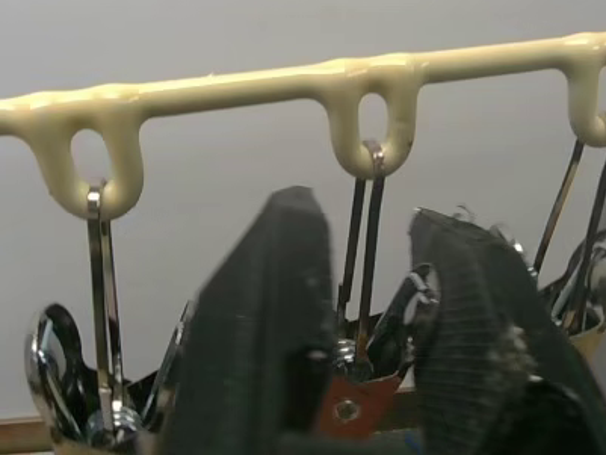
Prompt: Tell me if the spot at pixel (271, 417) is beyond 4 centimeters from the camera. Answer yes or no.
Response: Yes

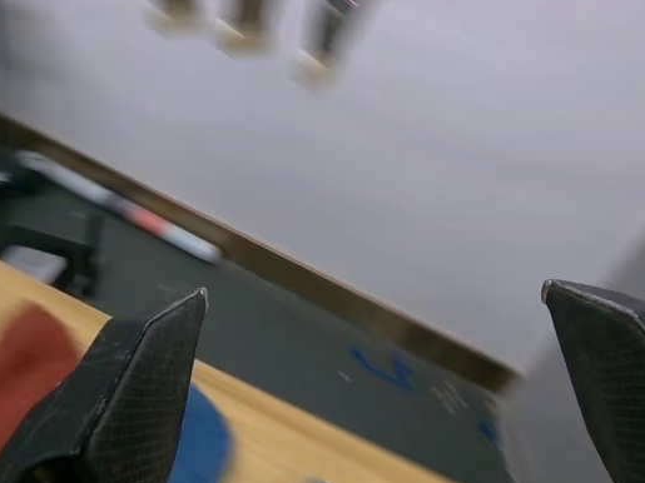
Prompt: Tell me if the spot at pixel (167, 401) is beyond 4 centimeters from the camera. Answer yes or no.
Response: Yes

